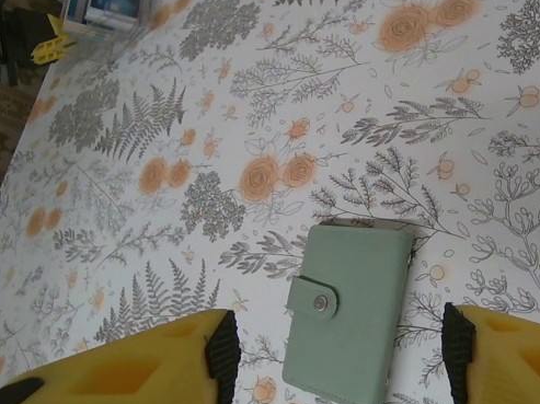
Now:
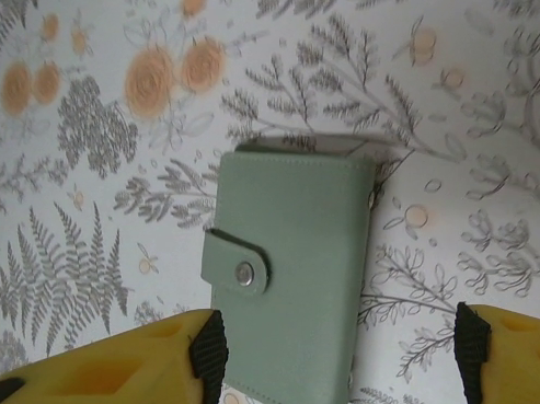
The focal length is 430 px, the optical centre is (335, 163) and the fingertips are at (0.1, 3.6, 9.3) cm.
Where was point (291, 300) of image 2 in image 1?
[351, 321]
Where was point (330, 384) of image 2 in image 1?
[373, 381]
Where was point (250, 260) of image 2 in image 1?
[325, 294]
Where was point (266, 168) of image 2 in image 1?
[342, 235]
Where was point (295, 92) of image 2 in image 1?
[362, 191]
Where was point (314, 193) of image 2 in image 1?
[373, 251]
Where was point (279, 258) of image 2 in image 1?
[345, 294]
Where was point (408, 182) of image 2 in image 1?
[432, 250]
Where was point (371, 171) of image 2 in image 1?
[410, 240]
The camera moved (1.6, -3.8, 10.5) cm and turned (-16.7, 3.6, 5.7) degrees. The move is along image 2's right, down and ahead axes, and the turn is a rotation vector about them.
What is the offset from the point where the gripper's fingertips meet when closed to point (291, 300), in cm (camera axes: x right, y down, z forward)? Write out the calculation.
Match in image 1: (351, 321)
Lens distortion: small
Corrected for the turn = (351, 321) rotated by (16.7, -3.6, -5.7) degrees = (332, 188)
Shift in y = 188 - 300 = -112 px
Pixels from centre = 188 - 163 = 25 px
Depth = (focal length · move down - pixels from centre · move ahead) / shift = (430 · (-3.8) - 25 · 10.5) / (-112) = (-1634 - 262.5) / (-112) = -1896.5 / (-112) = 16.9 cm
Right of the camera = (x - centre x) · depth / focal length = (291 - 335) · 16.9 / 430 = -1.7 cm
Down from the camera = (y - centre y) · depth / focal length = (300 - 163) · 16.9 / 430 = 5.4 cm
From the fingertips = (right, down, depth) - fingertips = (-1.7, 5.4, 16.9) - (0.1, 3.6, 9.3) = (-1.8, 1.8, 7.6) cm
Between the fingers? no
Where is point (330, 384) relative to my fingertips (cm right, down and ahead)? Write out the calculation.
Match in image 1: (373, 381)
Lens distortion: small
Corrected for the turn = (373, 381) rotated by (16.7, -3.6, -5.7) degrees = (357, 237)
Shift in y = 237 - 384 = -147 px
Pixels from centre = 237 - 163 = 74 px
Depth = (focal length · move down - pixels from centre · move ahead) / shift = (430 · (-3.8) - 74 · 10.5) / (-147) = (-1634 - 777) / (-147) = -2411 / (-147) = 16.4 cm
Right of the camera = (x - centre x) · depth / focal length = (330 - 335) · 16.4 / 430 = -0.2 cm
Down from the camera = (y - centre y) · depth / focal length = (384 - 163) · 16.4 / 430 = 8.4 cm
From the fingertips = (right, down, depth) - fingertips = (-0.2, 8.4, 16.4) - (0.1, 3.6, 9.3) = (-0.3, 4.8, 7.1) cm
Between the fingers? no
